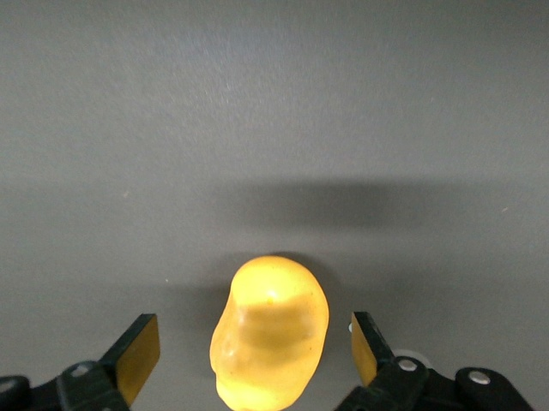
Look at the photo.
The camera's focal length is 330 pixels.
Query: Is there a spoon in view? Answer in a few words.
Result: No, no spoon in view.
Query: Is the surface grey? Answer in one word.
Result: Yes
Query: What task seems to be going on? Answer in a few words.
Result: Picking up a yellow, lumpy object.
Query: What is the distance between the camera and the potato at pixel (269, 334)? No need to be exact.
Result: 7 inches.
